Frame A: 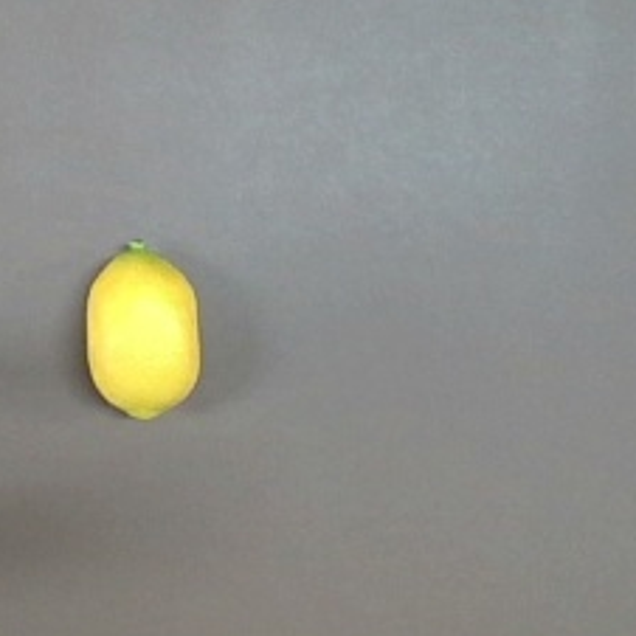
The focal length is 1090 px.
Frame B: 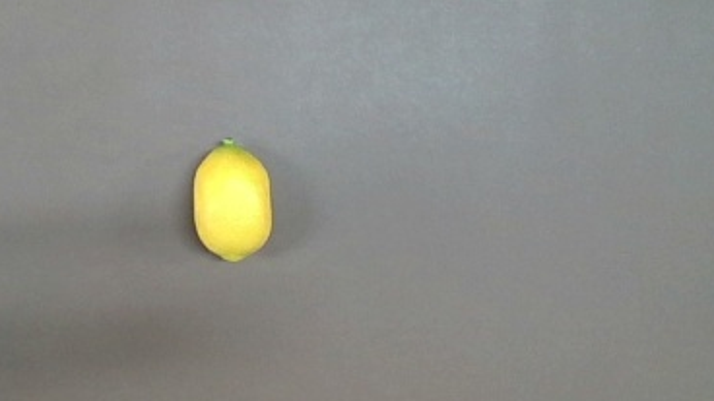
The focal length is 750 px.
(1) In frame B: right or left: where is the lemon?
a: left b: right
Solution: a: left
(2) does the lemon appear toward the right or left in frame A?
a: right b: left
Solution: b: left
